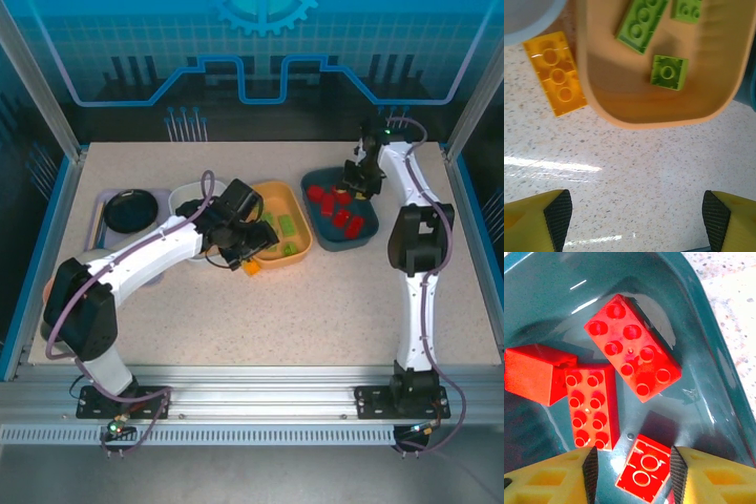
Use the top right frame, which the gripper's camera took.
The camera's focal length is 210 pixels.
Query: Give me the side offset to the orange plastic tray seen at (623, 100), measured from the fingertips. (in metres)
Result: 0.014 to the left
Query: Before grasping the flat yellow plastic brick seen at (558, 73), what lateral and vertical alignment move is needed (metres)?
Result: 0.065 to the left, 0.035 up
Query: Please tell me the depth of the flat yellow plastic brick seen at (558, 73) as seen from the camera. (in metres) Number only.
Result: 0.167
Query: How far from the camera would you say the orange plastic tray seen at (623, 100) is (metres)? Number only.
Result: 0.215
